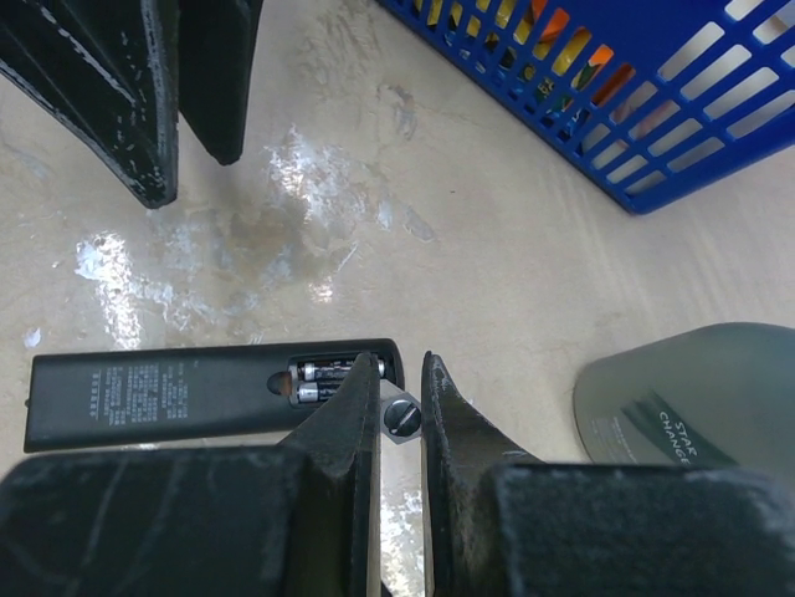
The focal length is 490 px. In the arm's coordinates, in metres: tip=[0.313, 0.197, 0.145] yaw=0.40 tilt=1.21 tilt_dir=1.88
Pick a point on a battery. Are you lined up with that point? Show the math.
Battery: at (327, 370)
Where the gripper would land if lowered straight down: (351, 411)
Error right in the image ≈ -0.016 m
Error up in the image ≈ 0.019 m
Image right, in the arm's axes = (cos(yaw), sin(yaw)) = (cos(0.40), sin(0.40)) = (0.921, 0.389)
Image up, in the arm's axes = (-sin(yaw), cos(yaw)) = (-0.389, 0.921)
Move = error right × image right + error up × image up = -0.016 × (0.921, 0.389) + 0.019 × (-0.389, 0.921) = (-0.022, 0.011) m
New position = tip + move = (0.313, 0.197) + (-0.022, 0.011) = (0.291, 0.208) m
Length of the move = √((-0.022)² + 0.011²) = 0.025 m
Lined up (within 0.02 m)? 0.025 ≥ 0.02, so no
